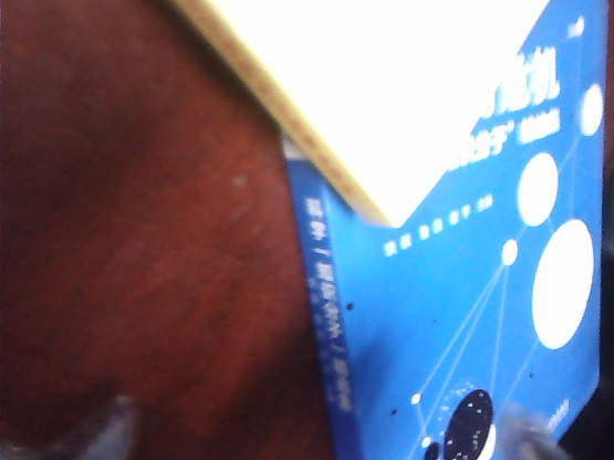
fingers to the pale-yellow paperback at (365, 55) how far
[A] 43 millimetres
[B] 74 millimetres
[B] 74 millimetres

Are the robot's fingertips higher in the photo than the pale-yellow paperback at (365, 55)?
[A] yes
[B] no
[B] no

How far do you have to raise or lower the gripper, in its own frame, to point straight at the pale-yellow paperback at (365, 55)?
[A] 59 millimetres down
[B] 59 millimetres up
[B] 59 millimetres up

